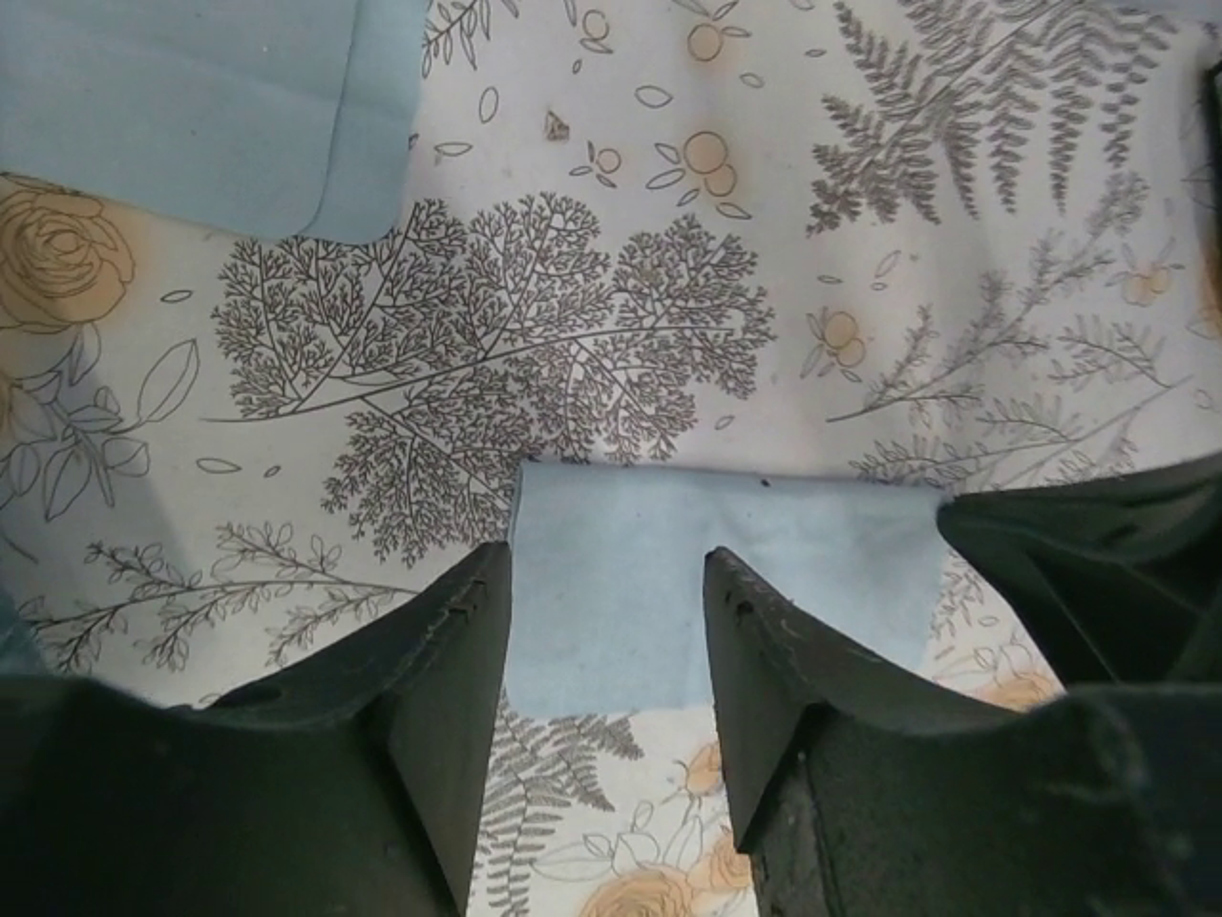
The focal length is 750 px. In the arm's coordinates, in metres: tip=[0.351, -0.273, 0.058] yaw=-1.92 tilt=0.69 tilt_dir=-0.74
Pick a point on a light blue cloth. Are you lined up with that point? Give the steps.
Light blue cloth: pixel (613, 543)
Spot straight below the gripper: (552, 501)
Offset right in the picture ≈ 0.017 m
Offset up in the picture ≈ -0.014 m
Picture right, in the arm's axes = (cos(yaw), sin(yaw)) = (cos(-1.92), sin(-1.92)) = (-0.342, -0.940)
Picture up, in the arm's axes = (-sin(yaw), cos(yaw)) = (0.940, -0.342)
Move = offset right * picture right + offset up * picture up = 0.017 * (-0.342, -0.940) + (-0.014) * (0.940, -0.342) = (-0.019, -0.011) m
New position = tip + move = (0.351, -0.273) + (-0.019, -0.011) = (0.332, -0.284) m
Length of the move = sqrt((-0.019)^2 + (-0.011)^2) = 0.022 m
Lined up (within 0.02 m)? 0.022 >= 0.02, so no
